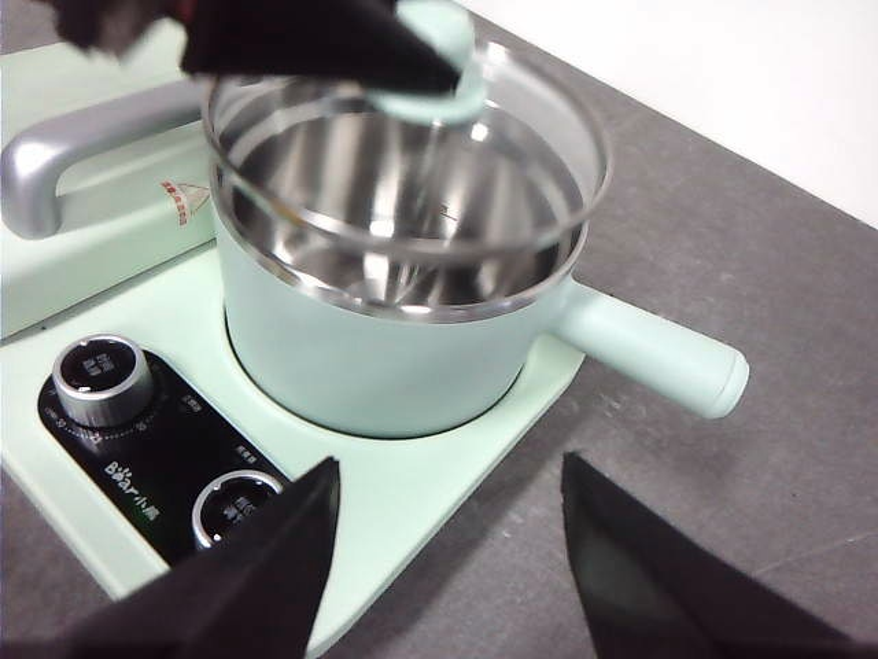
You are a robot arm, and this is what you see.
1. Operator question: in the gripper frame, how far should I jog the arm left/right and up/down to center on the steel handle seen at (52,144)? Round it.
Aligning the claw with the steel handle seen at (52,144) in gripper coordinates takes 16 cm left and 5 cm up.
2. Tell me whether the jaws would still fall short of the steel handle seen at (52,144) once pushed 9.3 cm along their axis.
yep
